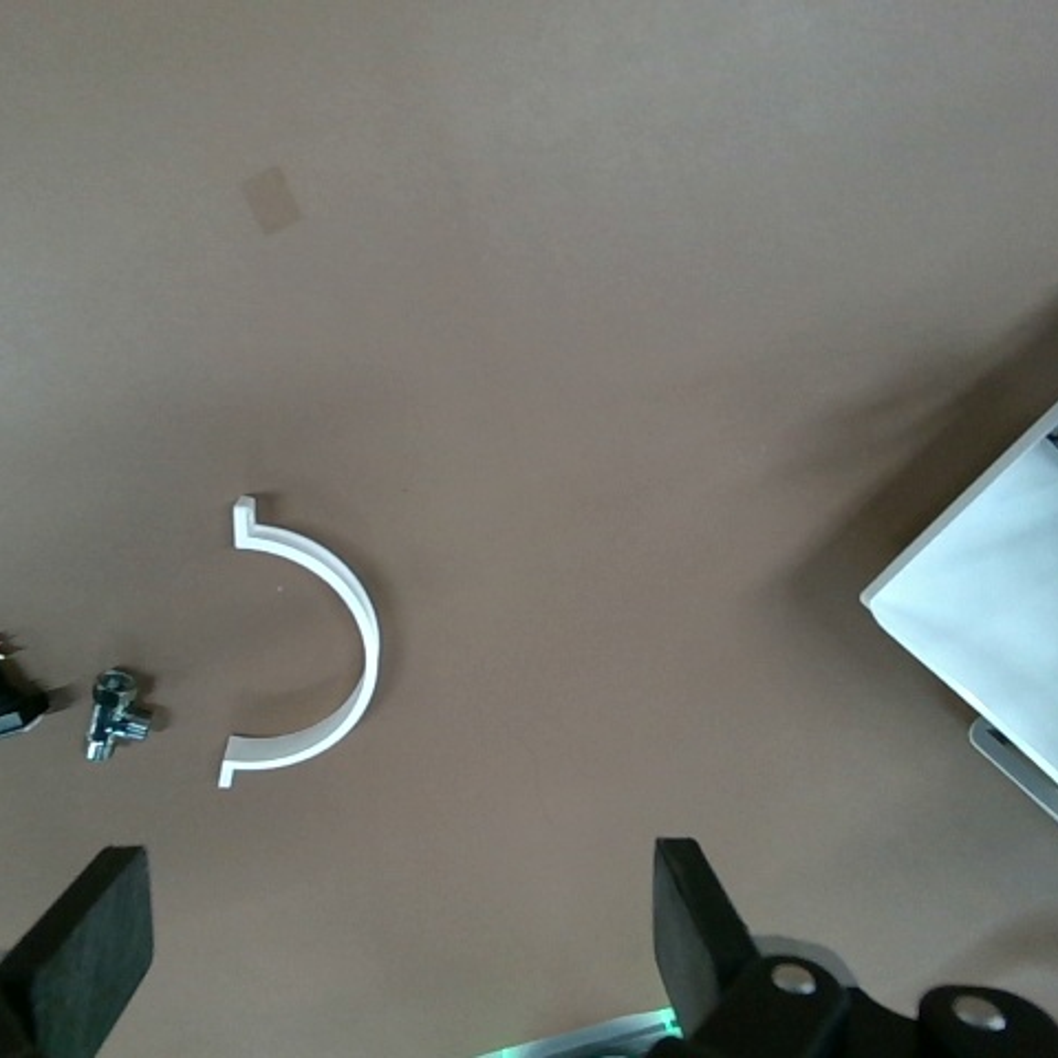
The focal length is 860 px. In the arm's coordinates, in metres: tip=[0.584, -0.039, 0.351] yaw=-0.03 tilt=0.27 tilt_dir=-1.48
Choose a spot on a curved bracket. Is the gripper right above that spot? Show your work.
Curved bracket: at (369, 642)
Where the gripper would land: (420, 430)
Offset right in the picture ≈ -0.035 m
Offset up in the picture ≈ -0.125 m
Picture right, in the arm's axes = (cos(yaw), sin(yaw)) = (cos(-0.03), sin(-0.03)) = (1.000, -0.030)
Picture up, in the arm's axes = (-sin(yaw), cos(yaw)) = (0.030, 1.000)
Move = offset right × picture right + offset up × picture up = -0.035 × (1.000, -0.030) + (-0.125) × (0.030, 1.000) = (-0.039, -0.124) m
Goal = tip + move = (0.584, -0.039) + (-0.039, -0.124) = (0.545, -0.163) m
Distance to move = √((-0.039)² + (-0.124)²) = 0.130 m
Lined up (within 0.02 m)? 0.130 ≥ 0.02, so no
